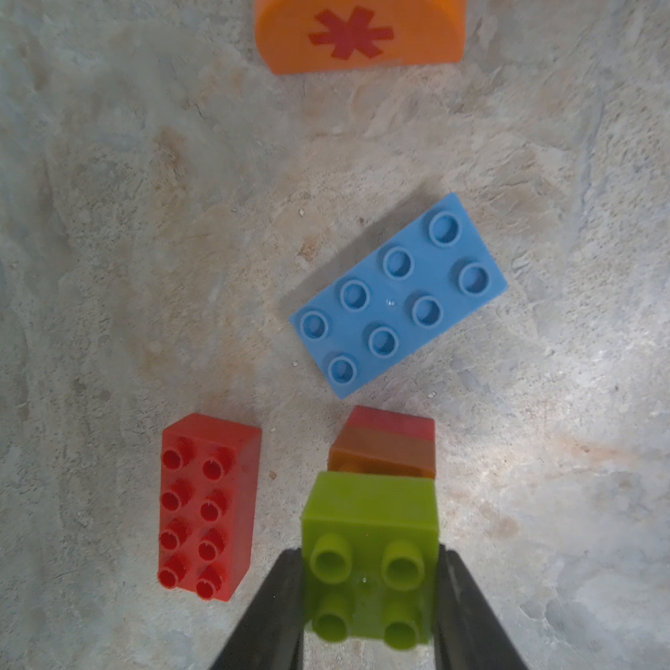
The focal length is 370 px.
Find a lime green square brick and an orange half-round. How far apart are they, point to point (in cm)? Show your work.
Lime green square brick: pixel (370, 509), depth ≈ 8.6 cm
Orange half-round: pixel (359, 34), depth ≈ 10.2 cm
Gap across the image ≈ 11.6 cm
Depth gap = 10.2 − 8.6 = 1.6 cm
Straight-line distance = √(gap across the image² + depth gap²) = √(11.6² + 1.6²) = 11.7 cm
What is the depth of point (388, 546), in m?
0.08
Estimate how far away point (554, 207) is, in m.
0.12
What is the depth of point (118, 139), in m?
0.13
